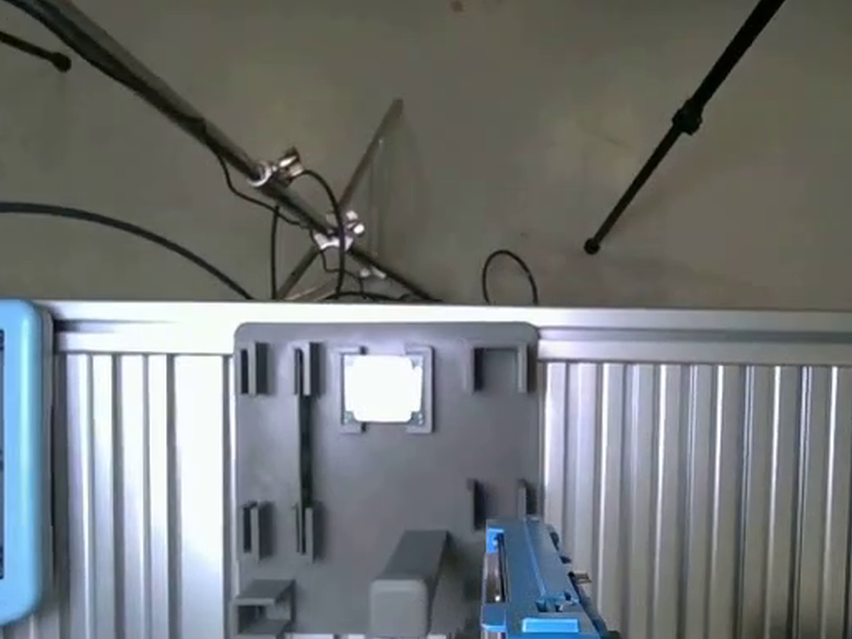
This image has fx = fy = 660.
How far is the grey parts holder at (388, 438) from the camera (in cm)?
45.5
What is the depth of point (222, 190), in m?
1.284
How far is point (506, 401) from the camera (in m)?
0.446
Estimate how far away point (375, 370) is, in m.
0.433
